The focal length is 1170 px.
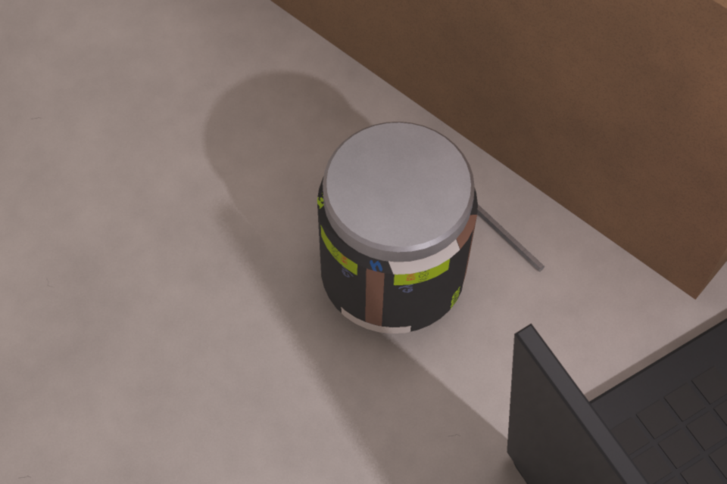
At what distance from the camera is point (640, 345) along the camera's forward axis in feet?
2.182

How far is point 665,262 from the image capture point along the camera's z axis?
26.48 inches

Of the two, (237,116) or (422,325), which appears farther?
(237,116)

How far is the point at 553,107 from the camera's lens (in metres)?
0.640

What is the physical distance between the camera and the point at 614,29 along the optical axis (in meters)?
0.560

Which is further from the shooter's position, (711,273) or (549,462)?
(711,273)

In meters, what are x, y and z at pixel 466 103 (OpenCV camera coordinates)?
(0.061, -0.083, 0.701)

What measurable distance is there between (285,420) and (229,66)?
24.2cm

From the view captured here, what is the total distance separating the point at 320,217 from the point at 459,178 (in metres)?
0.074

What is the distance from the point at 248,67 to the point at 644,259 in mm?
277

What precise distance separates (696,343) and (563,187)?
11.8 centimetres

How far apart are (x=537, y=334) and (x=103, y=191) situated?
0.346 metres

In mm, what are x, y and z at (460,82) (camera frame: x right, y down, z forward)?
(57, -94, 689)

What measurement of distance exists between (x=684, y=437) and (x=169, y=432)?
27.8 centimetres

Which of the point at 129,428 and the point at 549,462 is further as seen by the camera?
the point at 129,428

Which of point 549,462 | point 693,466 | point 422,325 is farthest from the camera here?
point 422,325

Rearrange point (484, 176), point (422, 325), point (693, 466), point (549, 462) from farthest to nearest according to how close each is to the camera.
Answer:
point (484, 176) → point (422, 325) → point (693, 466) → point (549, 462)

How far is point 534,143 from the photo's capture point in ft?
2.230

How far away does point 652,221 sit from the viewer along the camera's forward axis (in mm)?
653

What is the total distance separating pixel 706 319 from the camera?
673 millimetres

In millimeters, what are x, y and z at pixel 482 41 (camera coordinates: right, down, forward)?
(65, -110, 643)

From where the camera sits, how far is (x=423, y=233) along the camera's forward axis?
1.913ft

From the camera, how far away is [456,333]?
0.668 m
